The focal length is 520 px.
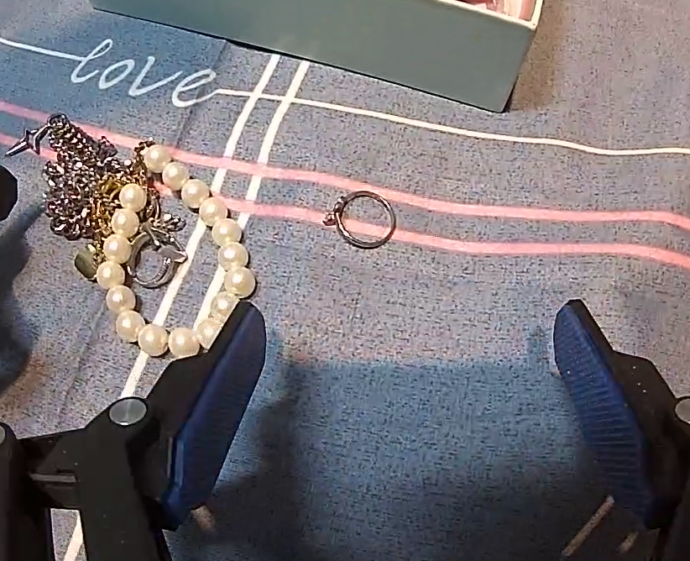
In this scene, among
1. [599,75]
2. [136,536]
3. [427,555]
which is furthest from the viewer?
[599,75]

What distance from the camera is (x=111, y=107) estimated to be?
0.181m

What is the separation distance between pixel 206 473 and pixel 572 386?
0.254 feet

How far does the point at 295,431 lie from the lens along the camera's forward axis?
14.3 cm

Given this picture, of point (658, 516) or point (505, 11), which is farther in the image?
point (505, 11)

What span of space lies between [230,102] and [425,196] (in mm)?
83

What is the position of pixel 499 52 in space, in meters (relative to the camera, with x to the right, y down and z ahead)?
(0.049, -0.073, 0.149)

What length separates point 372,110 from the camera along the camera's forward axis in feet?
0.591

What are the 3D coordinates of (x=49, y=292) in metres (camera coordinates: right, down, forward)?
(-0.102, 0.009, 0.157)

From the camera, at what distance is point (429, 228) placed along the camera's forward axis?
0.164 metres

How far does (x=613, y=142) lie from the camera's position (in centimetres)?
16.7

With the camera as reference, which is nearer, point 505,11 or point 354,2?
point 354,2

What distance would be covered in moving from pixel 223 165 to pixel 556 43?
14.4 cm

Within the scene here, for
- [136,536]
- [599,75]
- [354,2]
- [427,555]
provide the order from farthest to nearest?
1. [599,75]
2. [354,2]
3. [427,555]
4. [136,536]

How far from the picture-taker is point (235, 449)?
142 millimetres

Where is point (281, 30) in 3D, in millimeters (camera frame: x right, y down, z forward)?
(-26, -92, 176)

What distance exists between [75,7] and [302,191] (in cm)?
15.5

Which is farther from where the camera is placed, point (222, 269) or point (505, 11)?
point (505, 11)

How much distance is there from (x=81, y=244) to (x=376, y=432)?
117 millimetres

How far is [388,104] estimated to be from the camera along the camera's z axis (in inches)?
7.13

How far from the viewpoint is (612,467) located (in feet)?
0.262

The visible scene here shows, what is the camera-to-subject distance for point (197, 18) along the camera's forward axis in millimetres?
184

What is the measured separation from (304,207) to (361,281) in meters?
0.032
